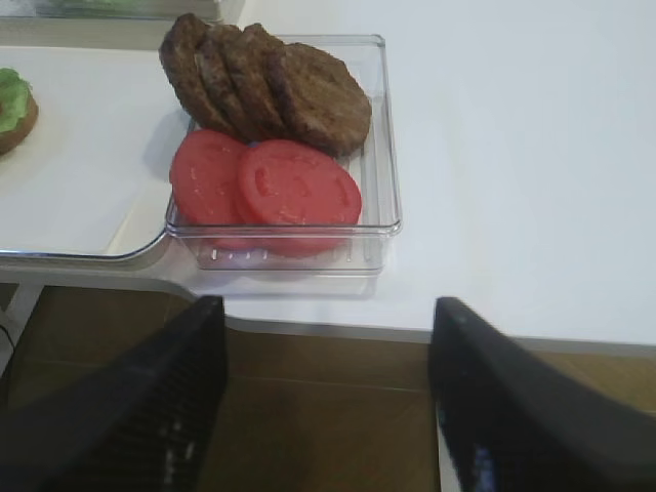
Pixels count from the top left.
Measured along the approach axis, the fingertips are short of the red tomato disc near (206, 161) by 19.8 cm.
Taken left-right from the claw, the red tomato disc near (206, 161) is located 7.5 cm to the left.
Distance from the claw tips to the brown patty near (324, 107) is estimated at 26.0 cm.
